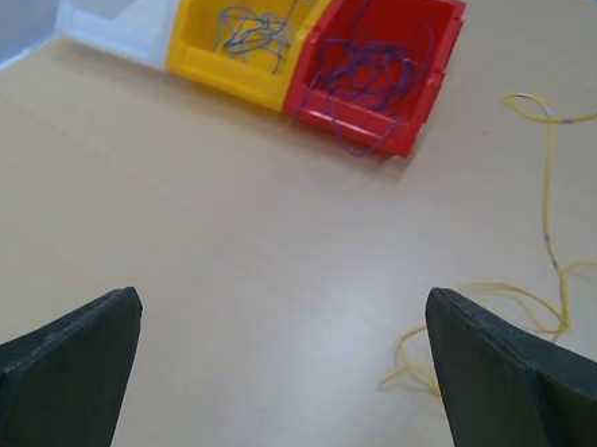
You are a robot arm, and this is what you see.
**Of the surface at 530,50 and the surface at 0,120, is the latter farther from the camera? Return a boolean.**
False

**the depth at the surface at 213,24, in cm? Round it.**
Roughly 53 cm from the viewpoint.

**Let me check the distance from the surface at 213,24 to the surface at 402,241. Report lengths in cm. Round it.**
Looks like 29 cm.

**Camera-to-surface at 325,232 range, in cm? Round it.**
Depth: 44 cm.

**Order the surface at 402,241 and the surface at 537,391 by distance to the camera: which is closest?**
The surface at 537,391, I think.

